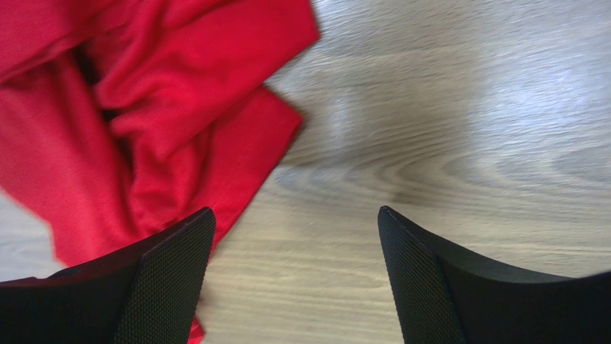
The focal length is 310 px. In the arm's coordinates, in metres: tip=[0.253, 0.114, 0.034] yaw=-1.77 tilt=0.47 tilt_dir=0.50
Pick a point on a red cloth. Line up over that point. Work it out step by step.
Red cloth: at (111, 178)
Where the gripper would land: (312, 188)
Error right in the image ≈ -0.111 m
Error up in the image ≈ 0.004 m
Image right, in the arm's axes = (cos(yaw), sin(yaw)) = (cos(-1.77), sin(-1.77)) = (-0.198, -0.980)
Image up, in the arm's axes = (-sin(yaw), cos(yaw)) = (0.980, -0.198)
Move = error right · image right + error up · image up = -0.111 · (-0.198, -0.980) + 0.004 · (0.980, -0.198) = (0.026, 0.108) m
New position = tip + move = (0.253, 0.114) + (0.026, 0.108) = (0.279, 0.222) m
Distance to move = √(0.026² + 0.108²) = 0.111 m
Lined up already (within 0.02 m)? 0.111 ≥ 0.02, so no
